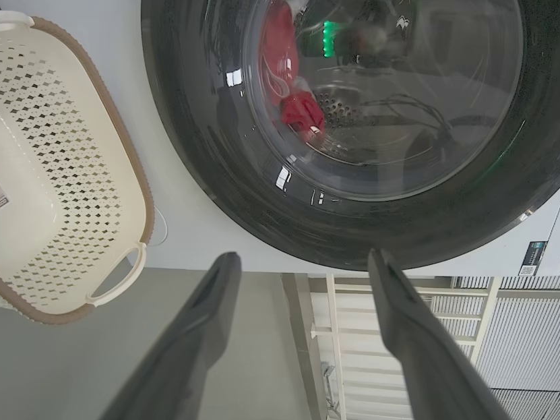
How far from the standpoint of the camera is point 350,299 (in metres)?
1.811

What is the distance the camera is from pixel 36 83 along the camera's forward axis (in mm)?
417

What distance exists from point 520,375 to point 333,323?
125.5cm

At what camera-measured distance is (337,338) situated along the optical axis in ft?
6.411

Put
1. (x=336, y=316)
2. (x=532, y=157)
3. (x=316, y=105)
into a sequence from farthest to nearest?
(x=336, y=316) → (x=316, y=105) → (x=532, y=157)

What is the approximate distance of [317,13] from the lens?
390 millimetres

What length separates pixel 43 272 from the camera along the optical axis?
1.574ft

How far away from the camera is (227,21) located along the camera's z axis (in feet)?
1.254

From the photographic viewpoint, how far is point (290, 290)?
173.5 cm

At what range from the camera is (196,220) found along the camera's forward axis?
515 millimetres

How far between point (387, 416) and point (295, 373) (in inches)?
37.22

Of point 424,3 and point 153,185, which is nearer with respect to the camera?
point 424,3

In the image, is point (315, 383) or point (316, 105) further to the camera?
point (315, 383)

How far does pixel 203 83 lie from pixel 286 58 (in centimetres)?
11.0

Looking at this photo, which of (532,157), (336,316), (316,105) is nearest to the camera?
(532,157)

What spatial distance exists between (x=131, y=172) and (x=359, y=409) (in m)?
2.461

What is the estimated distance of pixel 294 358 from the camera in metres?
1.878

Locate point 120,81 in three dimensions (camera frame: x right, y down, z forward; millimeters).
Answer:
(-207, -167, 457)

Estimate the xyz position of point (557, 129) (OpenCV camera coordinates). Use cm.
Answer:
(29.6, -8.8, 32.1)

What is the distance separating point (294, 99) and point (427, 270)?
1.027ft

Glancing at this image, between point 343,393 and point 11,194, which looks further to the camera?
point 343,393

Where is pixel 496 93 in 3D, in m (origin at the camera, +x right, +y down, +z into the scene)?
(0.251, -0.136, 0.361)

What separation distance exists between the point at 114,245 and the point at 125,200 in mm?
72
